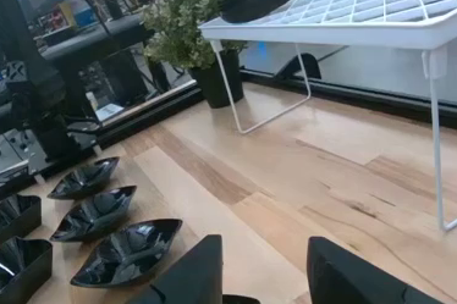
What's the distance from the claw tips to the glossy black leaf-shaped mini plate located at (122, 261)?
Answer:
About 0.273 m.
